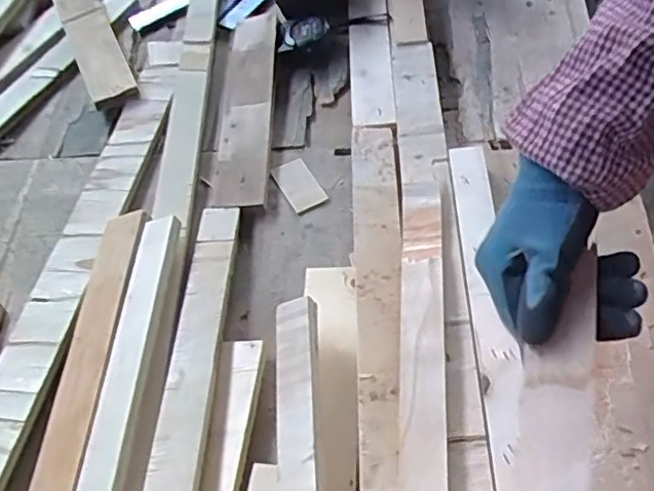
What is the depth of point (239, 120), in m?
0.760
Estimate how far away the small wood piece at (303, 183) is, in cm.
70.0
